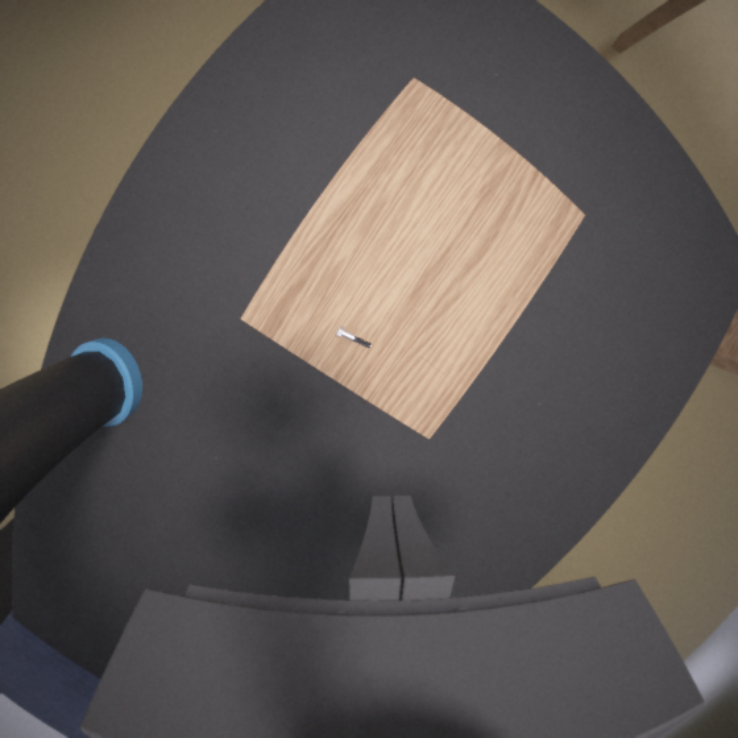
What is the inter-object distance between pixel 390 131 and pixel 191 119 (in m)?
0.19

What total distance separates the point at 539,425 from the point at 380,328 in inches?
7.90

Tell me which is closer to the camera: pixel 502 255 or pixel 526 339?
pixel 502 255

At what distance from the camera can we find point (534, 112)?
29.6 cm

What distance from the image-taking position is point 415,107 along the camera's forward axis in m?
0.29

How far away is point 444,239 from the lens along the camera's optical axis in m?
0.32

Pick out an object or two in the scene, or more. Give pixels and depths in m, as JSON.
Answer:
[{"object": "bolt", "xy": [352, 338], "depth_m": 0.335}]

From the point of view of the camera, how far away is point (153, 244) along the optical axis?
1.021ft

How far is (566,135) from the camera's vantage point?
0.994 feet

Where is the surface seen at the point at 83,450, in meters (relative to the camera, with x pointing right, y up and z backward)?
(-0.338, -0.096, -0.360)

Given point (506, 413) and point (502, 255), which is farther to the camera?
point (506, 413)

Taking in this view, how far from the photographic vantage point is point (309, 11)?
25.8 centimetres

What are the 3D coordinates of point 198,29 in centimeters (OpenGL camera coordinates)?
(-55.7, 110.8, -81.4)

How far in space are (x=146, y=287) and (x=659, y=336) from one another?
1.840ft

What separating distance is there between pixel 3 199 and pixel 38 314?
51.5 cm

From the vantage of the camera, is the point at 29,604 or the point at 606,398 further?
the point at 29,604

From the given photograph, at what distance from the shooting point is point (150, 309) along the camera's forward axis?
0.33 metres

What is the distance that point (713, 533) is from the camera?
1519 mm
